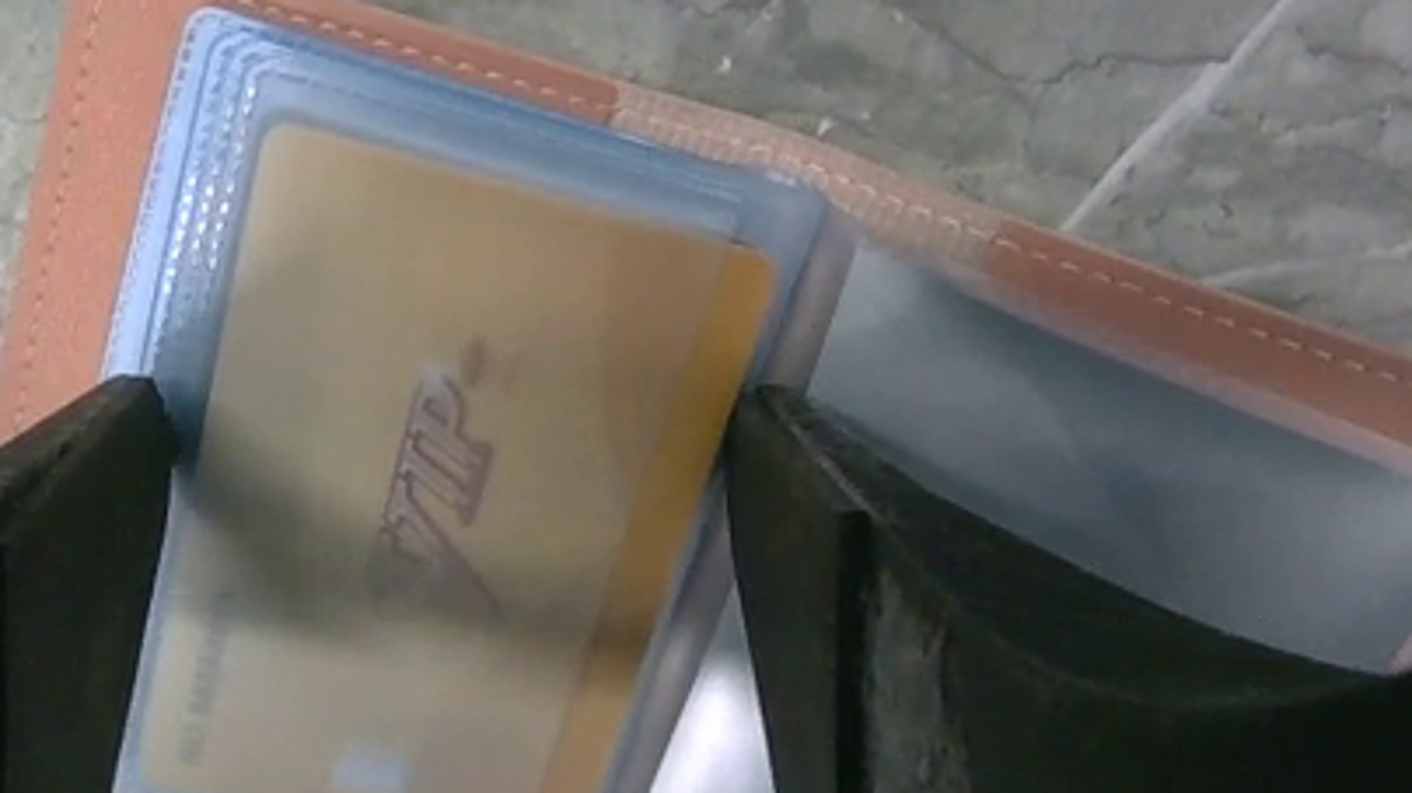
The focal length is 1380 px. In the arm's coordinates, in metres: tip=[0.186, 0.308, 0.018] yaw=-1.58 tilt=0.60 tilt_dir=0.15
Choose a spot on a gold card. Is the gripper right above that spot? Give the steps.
Gold card: at (480, 379)
Spot straight below the gripper: (473, 403)
Error right in the picture ~ 0.001 m
Error up in the picture ~ 0.003 m
Picture right, in the arm's axes = (cos(yaw), sin(yaw)) = (cos(-1.58), sin(-1.58)) = (-0.009, -1.000)
Picture up, in the arm's axes = (-sin(yaw), cos(yaw)) = (1.000, -0.009)
Move = error right * picture right + error up * picture up = 0.001 * (-0.009, -1.000) + 0.003 * (1.000, -0.009) = (0.003, -0.001) m
New position = tip + move = (0.186, 0.308) + (0.003, -0.001) = (0.189, 0.307) m
Distance to move = sqrt(0.003**2 + (-0.001)**2) = 0.003 m
Lined up (within 0.02 m)? 0.003 < 0.02, so yes
